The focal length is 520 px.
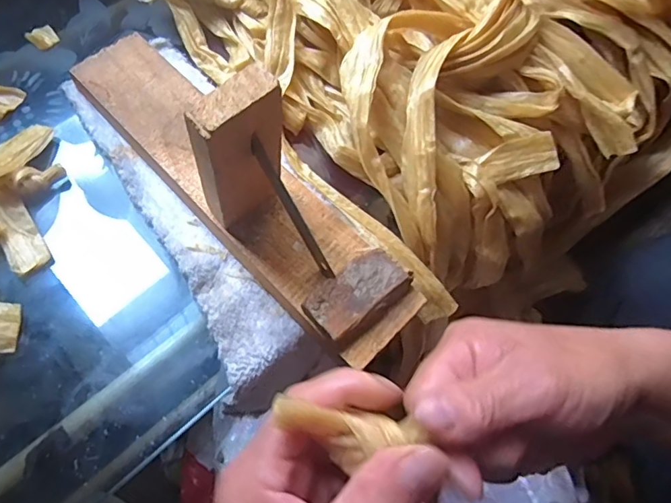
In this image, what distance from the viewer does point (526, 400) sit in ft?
0.794

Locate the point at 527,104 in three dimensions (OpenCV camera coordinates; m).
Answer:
(0.127, -0.102, 0.368)

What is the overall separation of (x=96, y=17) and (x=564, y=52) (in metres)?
0.362

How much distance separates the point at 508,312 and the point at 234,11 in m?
0.377

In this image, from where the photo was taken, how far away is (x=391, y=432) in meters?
0.224

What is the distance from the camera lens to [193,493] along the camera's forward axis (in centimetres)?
60.8

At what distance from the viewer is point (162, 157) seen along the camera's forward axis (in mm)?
311

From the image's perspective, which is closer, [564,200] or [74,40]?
[74,40]

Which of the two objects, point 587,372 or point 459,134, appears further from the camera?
point 459,134

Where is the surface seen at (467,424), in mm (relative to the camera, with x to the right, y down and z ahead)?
(51, 69, 236)

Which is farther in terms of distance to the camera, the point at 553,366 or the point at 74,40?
the point at 74,40

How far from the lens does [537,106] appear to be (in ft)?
1.206

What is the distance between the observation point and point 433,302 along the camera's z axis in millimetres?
342

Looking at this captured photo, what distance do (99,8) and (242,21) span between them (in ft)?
0.420

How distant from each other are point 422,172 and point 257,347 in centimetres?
14.6

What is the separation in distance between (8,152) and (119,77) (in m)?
0.090

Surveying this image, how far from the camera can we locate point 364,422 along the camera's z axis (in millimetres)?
223

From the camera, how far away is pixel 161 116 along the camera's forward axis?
32.4 cm

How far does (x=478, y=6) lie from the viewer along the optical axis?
36.9cm

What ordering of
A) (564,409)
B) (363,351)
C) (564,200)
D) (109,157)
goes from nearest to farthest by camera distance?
(564,409)
(363,351)
(109,157)
(564,200)

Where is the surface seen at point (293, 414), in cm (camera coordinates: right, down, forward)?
(-1.8, 6.1, 20.8)

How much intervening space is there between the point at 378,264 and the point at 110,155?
7.54 inches

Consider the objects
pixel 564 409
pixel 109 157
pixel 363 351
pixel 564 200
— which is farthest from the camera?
pixel 564 200
